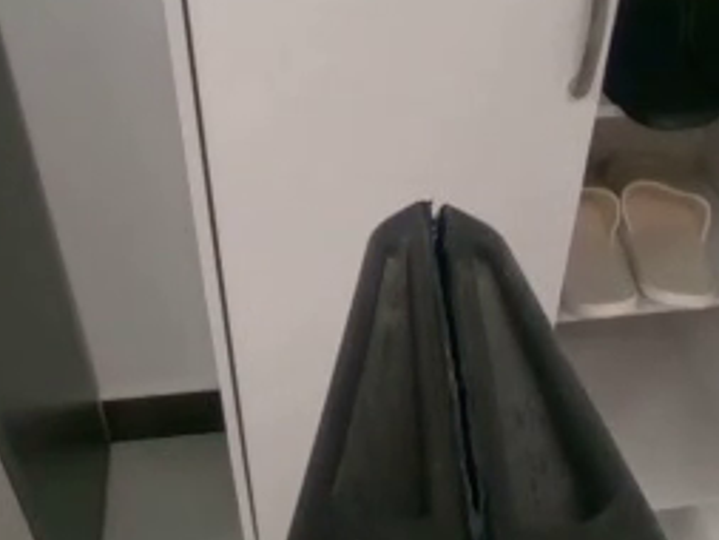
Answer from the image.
(1) Camera-wise, the point at (x=69, y=333) or the point at (x=618, y=98), which is closer?
A: the point at (x=618, y=98)
B: the point at (x=69, y=333)
Solution: A
(2) Camera-wise, the point at (x=18, y=21) or the point at (x=566, y=245), which is closer?
A: the point at (x=566, y=245)
B: the point at (x=18, y=21)
Solution: A
(3) Camera-wise, the point at (x=208, y=152) or the point at (x=640, y=271), which is closer?
A: the point at (x=640, y=271)
B: the point at (x=208, y=152)
Solution: B
(4) Quick check: how far is the point at (x=208, y=152) from the point at (x=640, y=271)?
A: 47.4 centimetres
B: 12.9 centimetres
C: 24.7 centimetres
Solution: A
